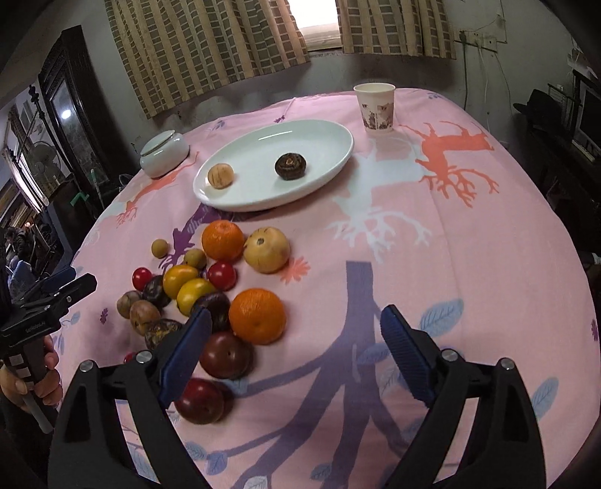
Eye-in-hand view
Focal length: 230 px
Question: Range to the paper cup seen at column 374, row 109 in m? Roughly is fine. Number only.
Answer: 0.32

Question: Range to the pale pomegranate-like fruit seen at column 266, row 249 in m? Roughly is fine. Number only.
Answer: 0.21

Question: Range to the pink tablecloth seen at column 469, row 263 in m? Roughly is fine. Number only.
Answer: 0.17

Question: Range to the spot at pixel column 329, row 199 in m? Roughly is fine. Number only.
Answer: 0.28

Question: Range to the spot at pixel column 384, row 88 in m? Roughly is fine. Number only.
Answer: 0.32

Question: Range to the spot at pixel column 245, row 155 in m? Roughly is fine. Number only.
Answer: 0.40

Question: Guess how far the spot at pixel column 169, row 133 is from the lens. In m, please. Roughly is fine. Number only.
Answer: 0.47

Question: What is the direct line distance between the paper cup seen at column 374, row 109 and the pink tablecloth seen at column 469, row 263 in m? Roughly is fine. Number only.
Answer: 0.28

